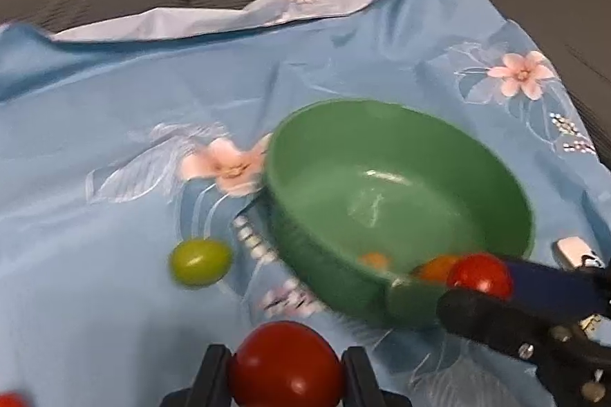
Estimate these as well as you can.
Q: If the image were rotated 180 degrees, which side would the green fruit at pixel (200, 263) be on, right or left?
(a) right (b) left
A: (a) right
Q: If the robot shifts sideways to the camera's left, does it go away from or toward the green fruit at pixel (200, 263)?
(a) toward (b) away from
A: (a) toward
